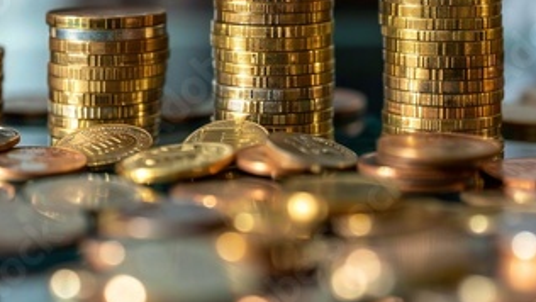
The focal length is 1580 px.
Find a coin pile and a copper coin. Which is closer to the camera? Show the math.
Coin pile: at (273, 36), depth ~ 28.7 cm
Copper coin: at (438, 148), depth ~ 26.0 cm
Compare the depths: 26.0 < 28.7
Closer: copper coin
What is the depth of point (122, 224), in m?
0.234
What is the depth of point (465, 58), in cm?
28.1
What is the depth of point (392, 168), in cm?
25.8
